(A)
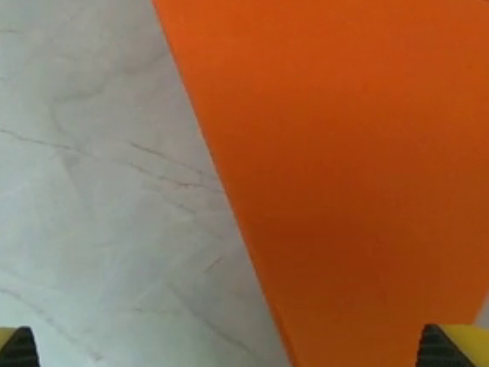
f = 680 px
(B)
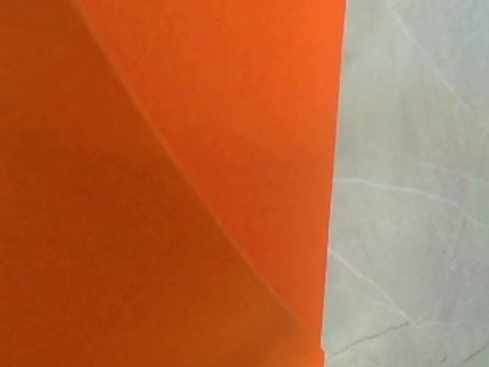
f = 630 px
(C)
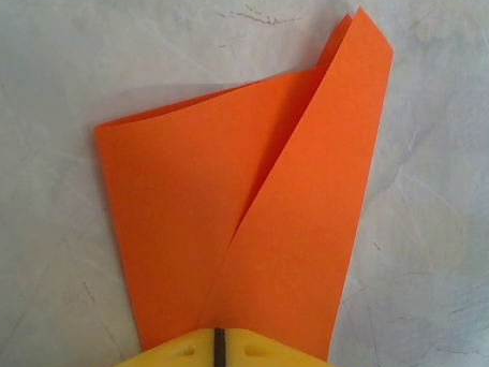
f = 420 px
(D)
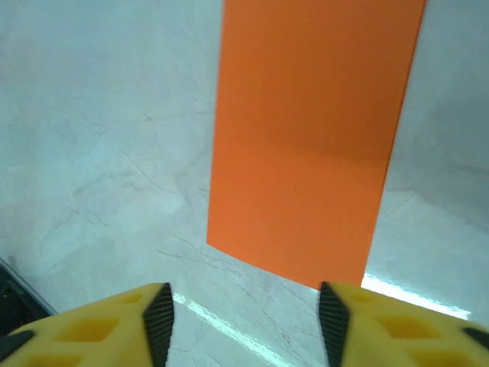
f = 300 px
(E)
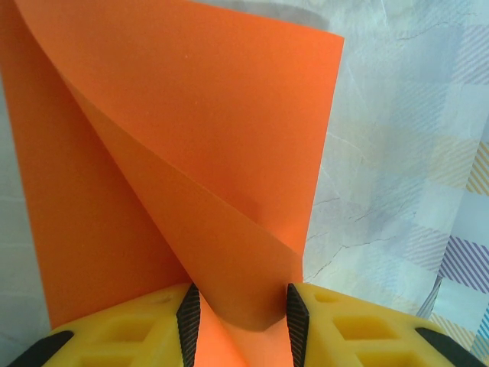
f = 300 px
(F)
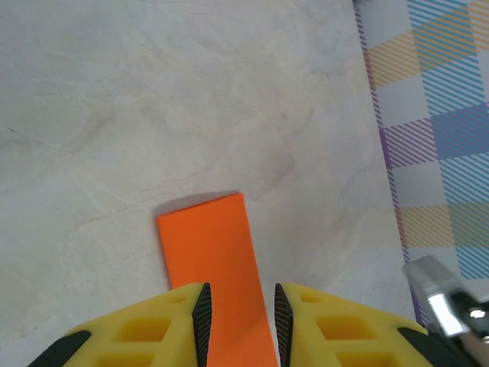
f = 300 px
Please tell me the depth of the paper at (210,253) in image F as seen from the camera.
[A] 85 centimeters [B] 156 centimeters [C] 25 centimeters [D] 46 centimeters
[C] 25 centimeters
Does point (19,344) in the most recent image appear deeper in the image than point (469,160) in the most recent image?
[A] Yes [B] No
[B] No
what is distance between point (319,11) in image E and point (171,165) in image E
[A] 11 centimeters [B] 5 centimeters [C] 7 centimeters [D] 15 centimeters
[C] 7 centimeters
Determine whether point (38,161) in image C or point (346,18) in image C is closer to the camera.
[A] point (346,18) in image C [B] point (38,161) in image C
[B] point (38,161) in image C
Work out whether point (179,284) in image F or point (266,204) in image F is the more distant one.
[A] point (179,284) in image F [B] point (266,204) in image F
[B] point (266,204) in image F
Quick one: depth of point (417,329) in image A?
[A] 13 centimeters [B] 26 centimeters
[A] 13 centimeters
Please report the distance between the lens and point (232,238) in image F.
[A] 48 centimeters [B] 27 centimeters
[B] 27 centimeters
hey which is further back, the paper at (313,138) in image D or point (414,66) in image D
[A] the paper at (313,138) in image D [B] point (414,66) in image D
[A] the paper at (313,138) in image D
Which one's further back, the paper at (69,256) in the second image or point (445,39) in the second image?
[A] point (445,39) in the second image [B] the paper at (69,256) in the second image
[A] point (445,39) in the second image
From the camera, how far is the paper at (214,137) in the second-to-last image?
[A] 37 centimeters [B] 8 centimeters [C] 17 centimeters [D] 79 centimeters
[B] 8 centimeters
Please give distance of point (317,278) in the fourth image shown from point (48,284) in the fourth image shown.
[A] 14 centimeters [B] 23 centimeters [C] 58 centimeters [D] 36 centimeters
[D] 36 centimeters
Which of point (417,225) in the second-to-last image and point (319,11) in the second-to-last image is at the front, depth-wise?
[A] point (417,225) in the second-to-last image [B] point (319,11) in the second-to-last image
[B] point (319,11) in the second-to-last image
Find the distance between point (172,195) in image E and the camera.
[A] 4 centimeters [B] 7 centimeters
[B] 7 centimeters
